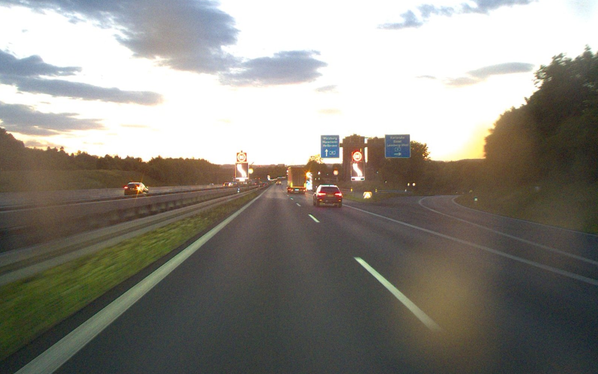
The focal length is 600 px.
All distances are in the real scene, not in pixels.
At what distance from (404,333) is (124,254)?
622 cm

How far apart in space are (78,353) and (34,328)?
124 cm

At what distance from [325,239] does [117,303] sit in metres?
9.49

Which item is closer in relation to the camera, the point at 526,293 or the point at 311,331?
the point at 311,331

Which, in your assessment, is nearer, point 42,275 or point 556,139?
point 42,275

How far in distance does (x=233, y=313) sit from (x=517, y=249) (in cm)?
1000

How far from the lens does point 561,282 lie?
32.0 ft

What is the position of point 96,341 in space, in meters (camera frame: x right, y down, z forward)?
(-1.98, 1.43, 5.89)

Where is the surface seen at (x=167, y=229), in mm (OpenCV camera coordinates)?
(-3463, 1054, 15844)

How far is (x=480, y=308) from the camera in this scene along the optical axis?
24.6 feet

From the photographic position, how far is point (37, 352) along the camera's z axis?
5350mm

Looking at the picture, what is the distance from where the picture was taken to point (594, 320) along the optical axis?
706 centimetres

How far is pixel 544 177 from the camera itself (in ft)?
176

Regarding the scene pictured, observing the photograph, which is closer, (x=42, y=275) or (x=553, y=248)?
(x=42, y=275)

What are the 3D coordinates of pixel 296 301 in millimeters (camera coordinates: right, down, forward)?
(-30, 1426, 7953)

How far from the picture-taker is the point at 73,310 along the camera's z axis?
7193 mm

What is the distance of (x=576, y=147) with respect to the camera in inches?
1608

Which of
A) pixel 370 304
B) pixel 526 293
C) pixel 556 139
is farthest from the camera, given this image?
pixel 556 139

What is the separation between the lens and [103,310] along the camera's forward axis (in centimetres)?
715

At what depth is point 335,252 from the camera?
13.5m

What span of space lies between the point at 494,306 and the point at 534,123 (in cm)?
5085

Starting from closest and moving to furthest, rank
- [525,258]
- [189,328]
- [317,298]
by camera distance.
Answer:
[189,328] → [317,298] → [525,258]

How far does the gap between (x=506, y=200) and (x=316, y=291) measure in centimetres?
4412
